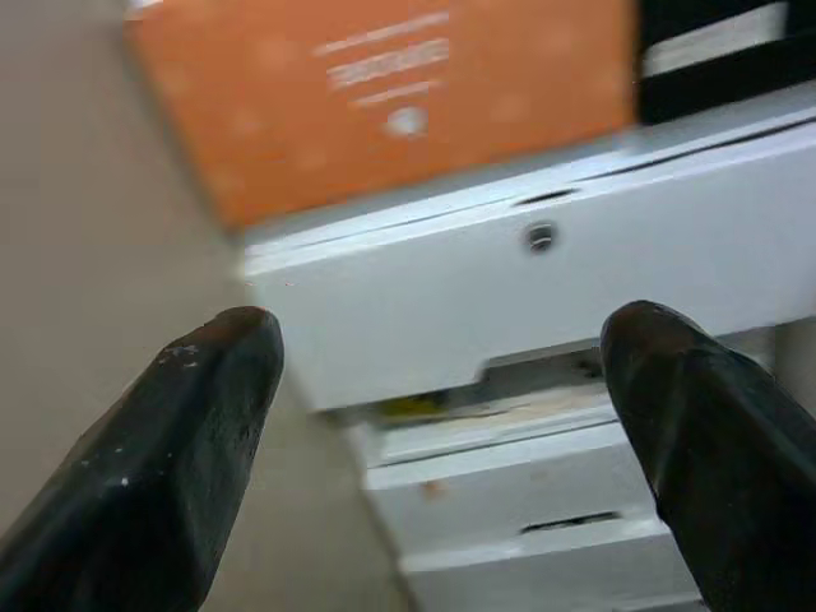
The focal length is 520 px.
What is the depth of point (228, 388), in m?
0.073
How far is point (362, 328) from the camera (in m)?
0.388
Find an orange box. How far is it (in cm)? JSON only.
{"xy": [304, 102], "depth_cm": 30.6}
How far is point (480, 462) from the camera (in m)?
0.504
